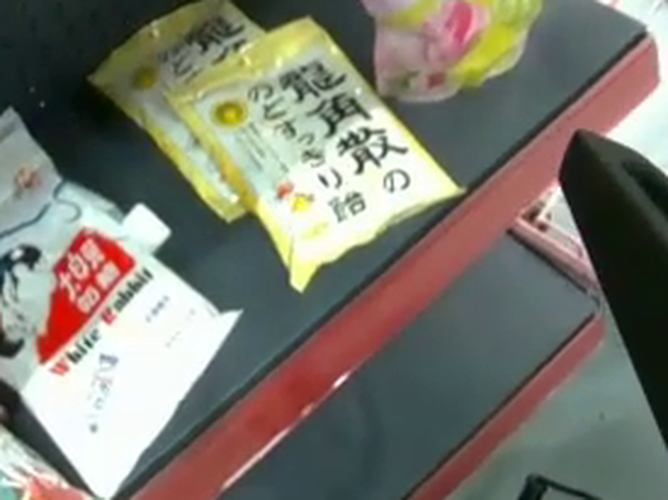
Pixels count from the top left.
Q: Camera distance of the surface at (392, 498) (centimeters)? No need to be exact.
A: 86 centimeters
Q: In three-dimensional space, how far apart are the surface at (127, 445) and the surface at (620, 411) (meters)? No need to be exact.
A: 0.69 meters
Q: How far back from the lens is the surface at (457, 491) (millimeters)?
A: 957 millimeters
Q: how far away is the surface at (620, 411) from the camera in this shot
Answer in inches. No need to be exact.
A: 39 inches
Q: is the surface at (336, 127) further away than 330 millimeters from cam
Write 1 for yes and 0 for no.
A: 1
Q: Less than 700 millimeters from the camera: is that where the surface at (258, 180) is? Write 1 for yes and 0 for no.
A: 1
